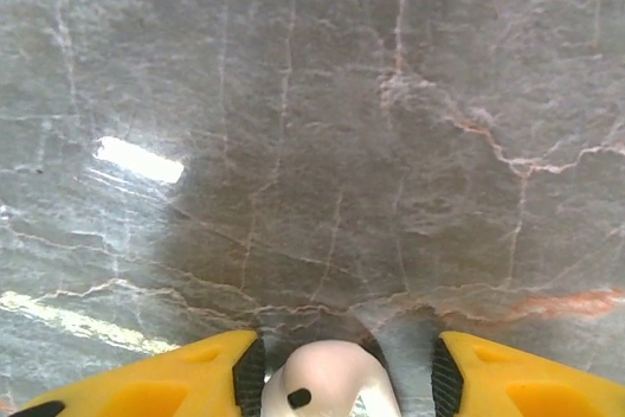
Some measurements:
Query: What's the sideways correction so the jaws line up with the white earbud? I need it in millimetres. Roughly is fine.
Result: left by 6
